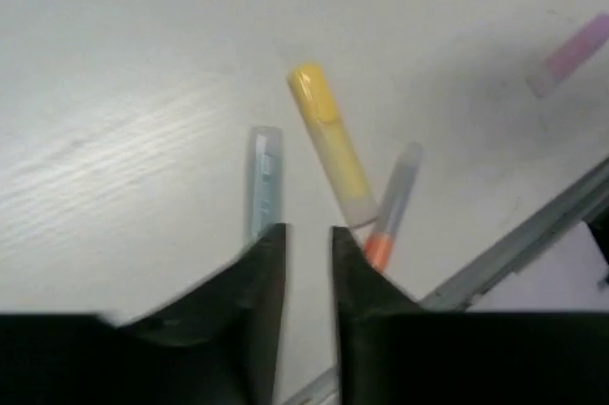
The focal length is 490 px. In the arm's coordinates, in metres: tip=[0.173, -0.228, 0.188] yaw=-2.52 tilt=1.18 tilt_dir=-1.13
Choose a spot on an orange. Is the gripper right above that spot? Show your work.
Orange: at (392, 208)
Spot straight below the gripper: (214, 274)
Gap right in the image ≈ 0.116 m
Gap up in the image ≈ 0.047 m
Image right, in the arm's axes = (cos(yaw), sin(yaw)) = (cos(-2.52), sin(-2.52)) = (-0.813, -0.582)
Image up, in the arm's axes = (-sin(yaw), cos(yaw)) = (0.582, -0.813)
Move = gap right × image right + gap up × image up = 0.116 × (-0.813, -0.582) + 0.047 × (0.582, -0.813) = (-0.067, -0.106) m
Target = tip + move = (0.173, -0.228) + (-0.067, -0.106) = (0.106, -0.334) m
Length of the move = √((-0.067)² + (-0.106)²) = 0.125 m
Lined up (within 0.02 m)? 0.125 ≥ 0.02, so no
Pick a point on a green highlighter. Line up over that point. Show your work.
Green highlighter: at (263, 182)
Spot straight below the gripper: (214, 274)
Gap right in the image ≈ 0.025 m
Gap up in the image ≈ 0.057 m
Image right, in the arm's axes = (cos(yaw), sin(yaw)) = (cos(-2.52), sin(-2.52)) = (-0.813, -0.582)
Image up, in the arm's axes = (-sin(yaw), cos(yaw)) = (0.582, -0.813)
Move = gap right × image right + gap up × image up = 0.025 × (-0.813, -0.582) + 0.057 × (0.582, -0.813) = (0.013, -0.061) m
Target = tip + move = (0.173, -0.228) + (0.013, -0.061) = (0.186, -0.289) m
Length of the move = √(0.013² + (-0.061)²) = 0.062 m
Already lined up (within 0.02 m)? 0.062 ≥ 0.02, so no
